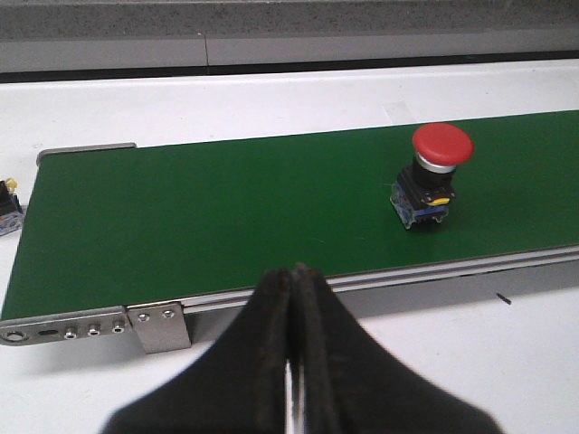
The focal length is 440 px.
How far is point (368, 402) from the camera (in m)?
0.06
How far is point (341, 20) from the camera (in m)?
0.54
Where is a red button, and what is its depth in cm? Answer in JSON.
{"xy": [443, 144], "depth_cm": 28.5}
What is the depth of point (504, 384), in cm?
33.3
